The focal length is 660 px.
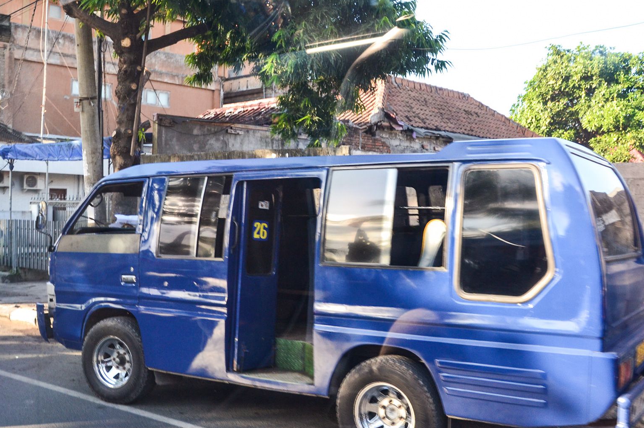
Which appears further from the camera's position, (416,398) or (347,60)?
(347,60)

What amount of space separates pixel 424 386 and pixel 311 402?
2.12 meters

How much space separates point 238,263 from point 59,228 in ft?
32.2

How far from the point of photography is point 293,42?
29.6 ft

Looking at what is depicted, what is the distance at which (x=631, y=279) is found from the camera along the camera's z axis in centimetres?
434

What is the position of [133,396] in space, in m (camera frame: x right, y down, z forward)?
(-1.64, 1.60, 5.75)

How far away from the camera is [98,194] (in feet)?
20.6

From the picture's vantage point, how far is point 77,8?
388 inches

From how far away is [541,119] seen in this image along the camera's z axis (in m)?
18.3

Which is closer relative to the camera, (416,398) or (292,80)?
(416,398)

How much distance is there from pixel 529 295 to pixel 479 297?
30 centimetres

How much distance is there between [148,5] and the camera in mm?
9975

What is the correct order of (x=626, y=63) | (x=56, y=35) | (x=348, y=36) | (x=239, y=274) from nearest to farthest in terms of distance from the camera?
1. (x=239, y=274)
2. (x=348, y=36)
3. (x=626, y=63)
4. (x=56, y=35)

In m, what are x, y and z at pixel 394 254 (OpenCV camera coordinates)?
(0.49, 0.27, 4.43)

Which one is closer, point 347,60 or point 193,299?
point 193,299

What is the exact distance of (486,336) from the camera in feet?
13.0

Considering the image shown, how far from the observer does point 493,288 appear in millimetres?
4020

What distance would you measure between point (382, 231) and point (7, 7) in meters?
25.4

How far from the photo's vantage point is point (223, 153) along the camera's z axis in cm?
861

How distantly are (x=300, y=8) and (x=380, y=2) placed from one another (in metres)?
1.14

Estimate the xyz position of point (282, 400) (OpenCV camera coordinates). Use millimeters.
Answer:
(-364, 1739, 6105)

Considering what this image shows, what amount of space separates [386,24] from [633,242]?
5040 mm

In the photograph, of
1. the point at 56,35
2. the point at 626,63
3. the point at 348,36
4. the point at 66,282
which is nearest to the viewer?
the point at 66,282
